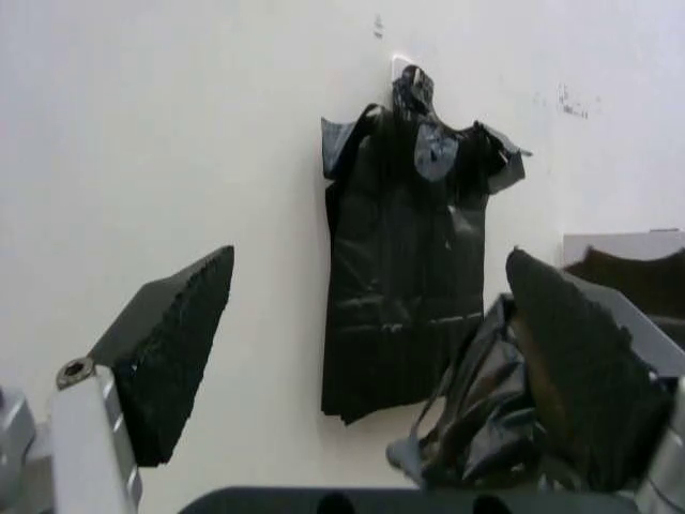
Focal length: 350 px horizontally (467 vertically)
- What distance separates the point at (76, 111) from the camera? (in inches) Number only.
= 14.7
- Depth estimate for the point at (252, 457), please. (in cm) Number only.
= 47.2
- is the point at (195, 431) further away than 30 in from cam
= no
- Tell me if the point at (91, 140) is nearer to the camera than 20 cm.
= no
